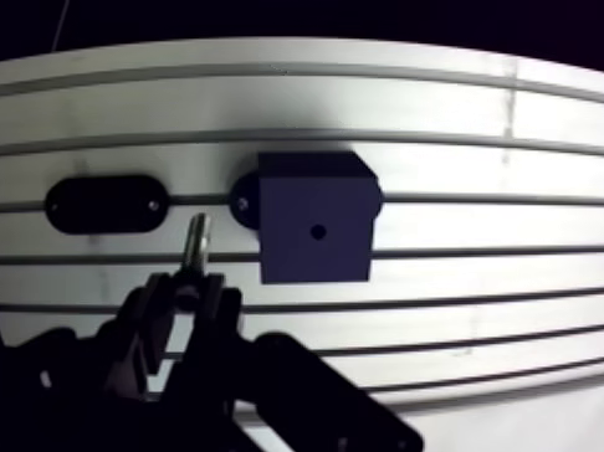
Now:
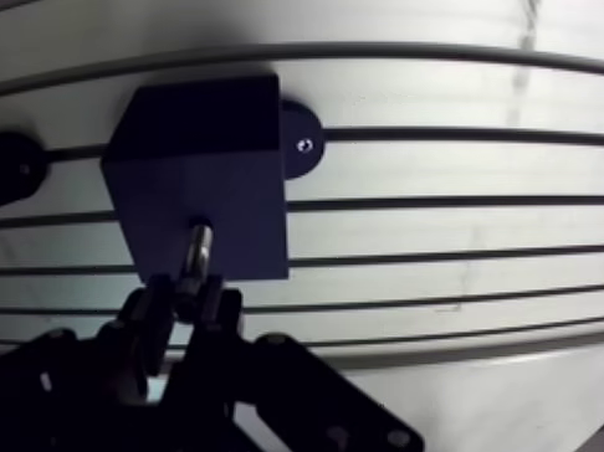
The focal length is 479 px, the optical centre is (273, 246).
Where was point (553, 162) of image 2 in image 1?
[532, 219]
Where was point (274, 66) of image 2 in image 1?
[352, 145]
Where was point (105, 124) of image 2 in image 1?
[225, 179]
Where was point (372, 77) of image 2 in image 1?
[413, 156]
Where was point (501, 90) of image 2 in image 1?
[494, 165]
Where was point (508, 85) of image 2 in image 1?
[499, 162]
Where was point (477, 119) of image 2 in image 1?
[479, 187]
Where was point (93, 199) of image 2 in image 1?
hidden
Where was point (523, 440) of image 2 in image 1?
out of view
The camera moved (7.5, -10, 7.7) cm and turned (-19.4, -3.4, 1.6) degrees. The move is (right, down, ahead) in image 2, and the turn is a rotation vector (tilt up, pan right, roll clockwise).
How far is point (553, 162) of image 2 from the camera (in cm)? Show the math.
Same point in image 1: (532, 219)
Lens distortion: too large to triangulate
Estimated depth ≈ 25.9 cm
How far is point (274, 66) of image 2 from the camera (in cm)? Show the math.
Same point in image 1: (352, 145)
Lens distortion: too large to triangulate
Estimated depth ≈ 22.5 cm
